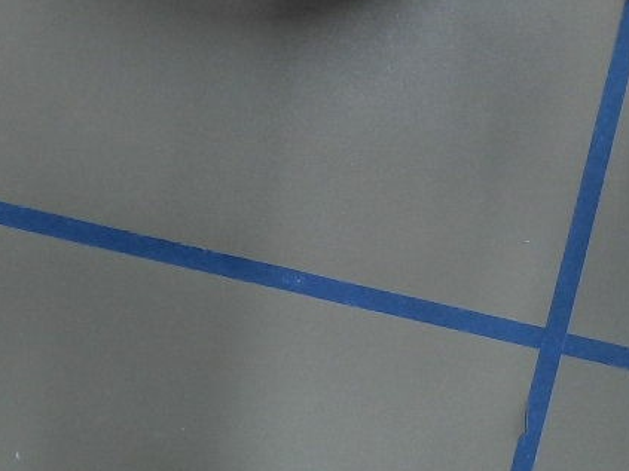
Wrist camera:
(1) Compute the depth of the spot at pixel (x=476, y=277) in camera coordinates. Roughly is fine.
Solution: The depth is 0.31 meters.
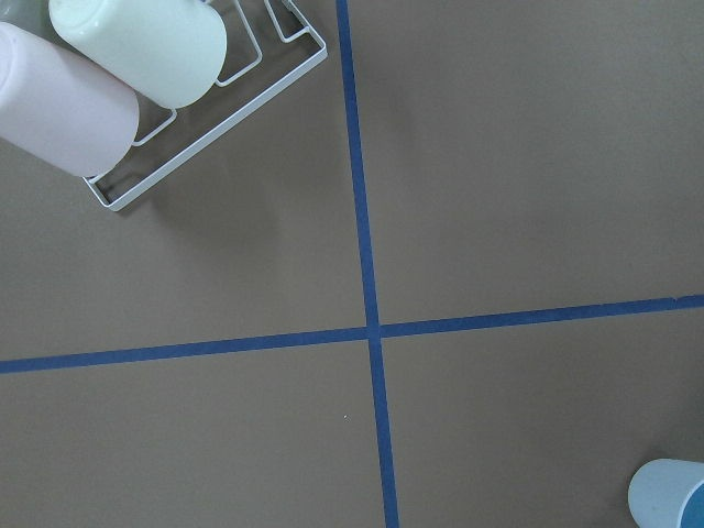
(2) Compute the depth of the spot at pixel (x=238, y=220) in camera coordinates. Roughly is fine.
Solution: The depth is 0.42 meters.
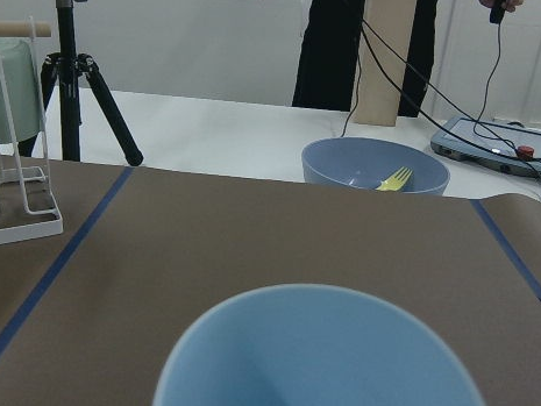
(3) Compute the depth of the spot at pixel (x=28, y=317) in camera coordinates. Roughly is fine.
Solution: The depth is 0.38 meters.
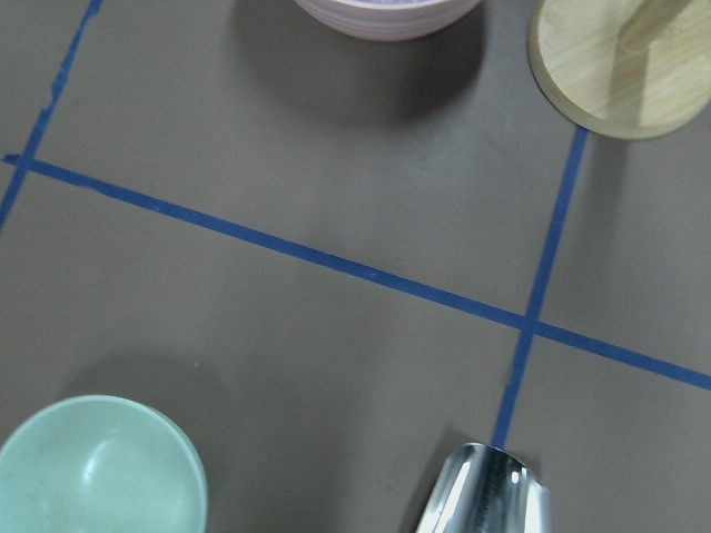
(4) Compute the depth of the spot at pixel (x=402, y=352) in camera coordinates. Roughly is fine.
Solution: The depth is 0.37 meters.
